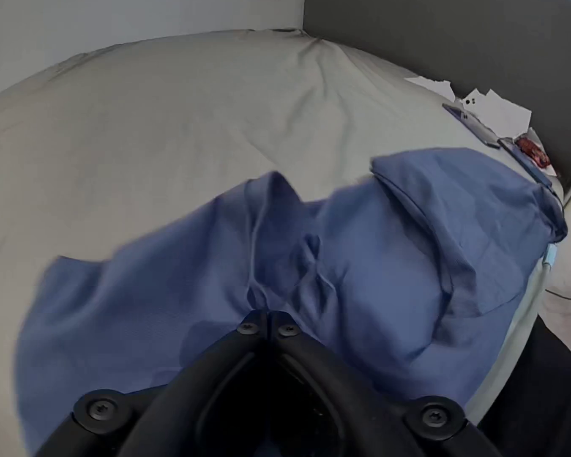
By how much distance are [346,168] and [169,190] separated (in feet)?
0.55

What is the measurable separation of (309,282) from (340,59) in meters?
0.71

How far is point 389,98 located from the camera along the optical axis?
0.40 metres

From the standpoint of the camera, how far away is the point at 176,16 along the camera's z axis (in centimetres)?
78.5

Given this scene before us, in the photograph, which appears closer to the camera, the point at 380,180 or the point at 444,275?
the point at 444,275

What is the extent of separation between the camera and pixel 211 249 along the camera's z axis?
0.15m

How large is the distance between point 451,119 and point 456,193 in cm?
31.2

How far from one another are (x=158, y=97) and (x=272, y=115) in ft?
0.64

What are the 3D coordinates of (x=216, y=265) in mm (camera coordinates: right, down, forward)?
(-43, 23, 145)

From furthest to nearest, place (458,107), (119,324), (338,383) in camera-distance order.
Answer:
(458,107)
(119,324)
(338,383)

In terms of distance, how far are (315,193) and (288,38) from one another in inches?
39.87

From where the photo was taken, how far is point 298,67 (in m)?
0.46

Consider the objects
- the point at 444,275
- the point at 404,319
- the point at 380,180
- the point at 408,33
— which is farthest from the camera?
the point at 408,33

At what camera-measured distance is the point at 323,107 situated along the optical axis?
1.057 feet

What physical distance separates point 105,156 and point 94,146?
0.04 meters

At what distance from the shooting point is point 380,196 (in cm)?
20.6

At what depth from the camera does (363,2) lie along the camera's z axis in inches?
26.44

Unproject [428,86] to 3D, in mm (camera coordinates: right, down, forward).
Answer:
(445, -417, 563)

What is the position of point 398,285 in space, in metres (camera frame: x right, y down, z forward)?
(0.079, 0.041, 0.155)

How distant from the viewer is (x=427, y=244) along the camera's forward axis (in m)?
0.18

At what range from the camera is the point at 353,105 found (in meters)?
0.34

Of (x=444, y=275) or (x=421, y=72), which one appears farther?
(x=421, y=72)

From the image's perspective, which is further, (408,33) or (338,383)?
(408,33)
